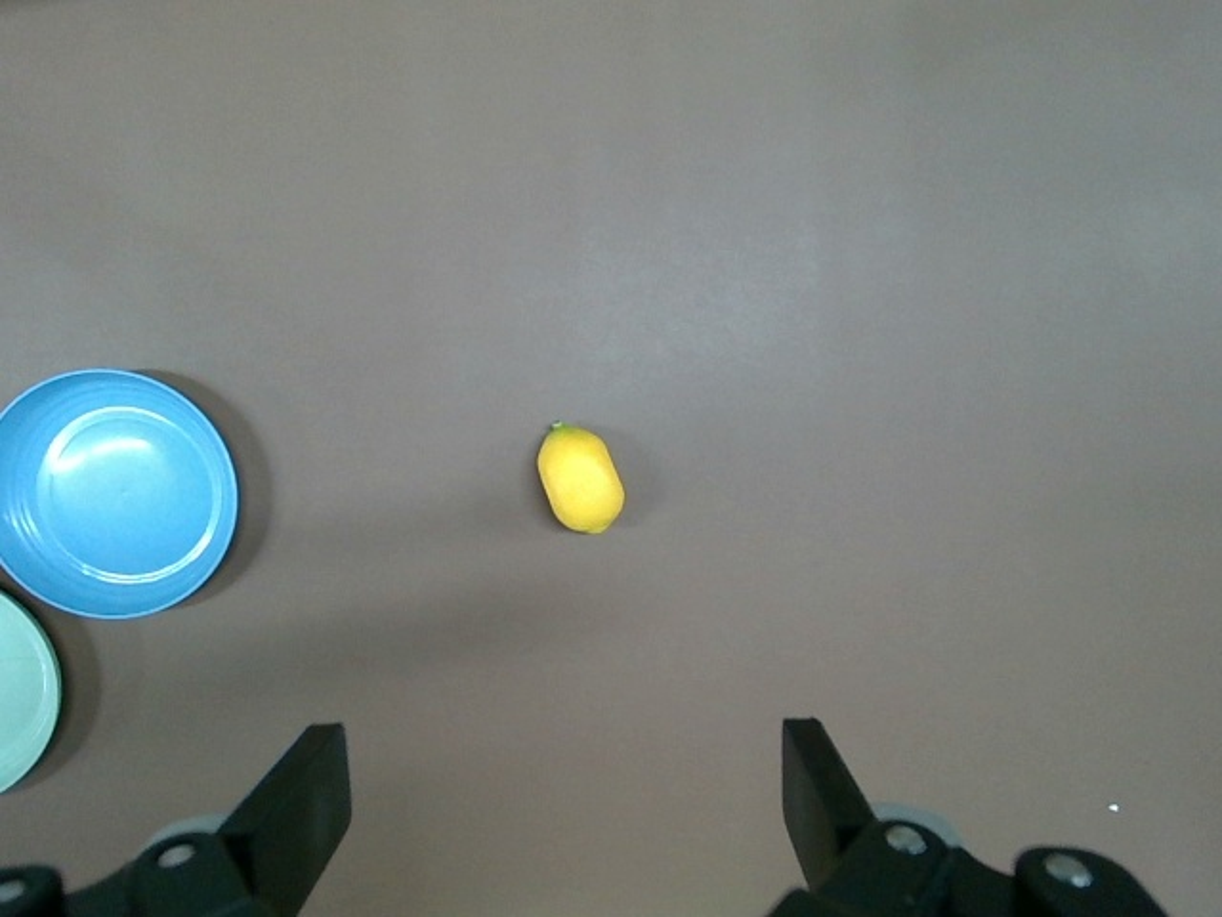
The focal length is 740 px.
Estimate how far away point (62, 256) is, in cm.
58.0
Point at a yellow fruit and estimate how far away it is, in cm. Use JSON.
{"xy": [579, 476], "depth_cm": 55.9}
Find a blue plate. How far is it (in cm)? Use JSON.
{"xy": [117, 472], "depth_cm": 58.9}
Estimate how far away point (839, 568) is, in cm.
63.7
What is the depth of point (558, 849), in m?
0.649
